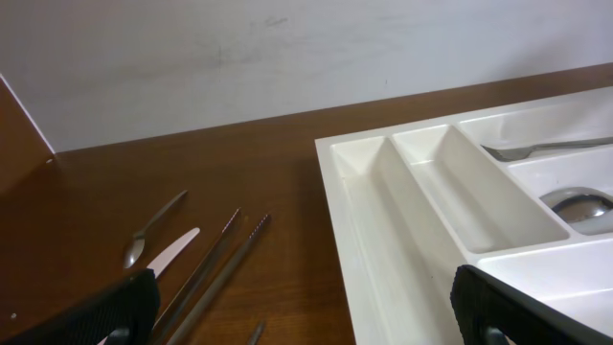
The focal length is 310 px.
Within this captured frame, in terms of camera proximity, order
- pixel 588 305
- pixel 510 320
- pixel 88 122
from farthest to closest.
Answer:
pixel 88 122, pixel 588 305, pixel 510 320

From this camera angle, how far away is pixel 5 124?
56.3 centimetres

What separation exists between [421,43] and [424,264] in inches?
16.83

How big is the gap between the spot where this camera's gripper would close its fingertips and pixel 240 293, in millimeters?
222

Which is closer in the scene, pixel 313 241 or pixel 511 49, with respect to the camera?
pixel 313 241

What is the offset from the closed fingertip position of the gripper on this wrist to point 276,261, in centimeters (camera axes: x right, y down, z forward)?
(-3.2, 5.6, 22.4)

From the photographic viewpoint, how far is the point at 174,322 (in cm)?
27.6

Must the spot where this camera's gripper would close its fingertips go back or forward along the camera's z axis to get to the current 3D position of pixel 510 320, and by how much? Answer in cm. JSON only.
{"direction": "back", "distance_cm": 2.5}

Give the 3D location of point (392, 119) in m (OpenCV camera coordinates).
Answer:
(0.144, -0.093, 0.534)

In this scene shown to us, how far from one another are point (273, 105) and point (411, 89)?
270mm

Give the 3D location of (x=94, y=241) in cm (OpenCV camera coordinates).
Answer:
(-27.1, 8.7, 39.0)

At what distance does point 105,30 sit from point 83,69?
0.09 metres

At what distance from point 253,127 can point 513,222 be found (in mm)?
449

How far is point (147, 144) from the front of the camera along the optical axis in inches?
24.15

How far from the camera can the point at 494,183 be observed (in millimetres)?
319

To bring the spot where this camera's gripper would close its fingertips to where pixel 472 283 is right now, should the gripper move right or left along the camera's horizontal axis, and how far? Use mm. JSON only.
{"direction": "right", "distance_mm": 46}

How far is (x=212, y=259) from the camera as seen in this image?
1.093 ft

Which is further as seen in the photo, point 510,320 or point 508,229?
point 508,229

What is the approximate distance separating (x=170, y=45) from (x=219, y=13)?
4.21 inches

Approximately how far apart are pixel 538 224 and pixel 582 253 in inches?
1.55

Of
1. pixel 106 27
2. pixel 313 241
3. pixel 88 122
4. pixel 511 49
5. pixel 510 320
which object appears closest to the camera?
pixel 510 320

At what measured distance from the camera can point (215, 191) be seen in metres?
0.44

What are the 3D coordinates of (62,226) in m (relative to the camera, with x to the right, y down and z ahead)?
(-0.342, 0.074, 0.429)

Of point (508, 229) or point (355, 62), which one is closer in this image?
point (508, 229)

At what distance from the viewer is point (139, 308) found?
85 millimetres

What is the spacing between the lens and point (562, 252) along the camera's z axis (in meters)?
0.23

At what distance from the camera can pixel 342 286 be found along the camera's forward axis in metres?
0.28
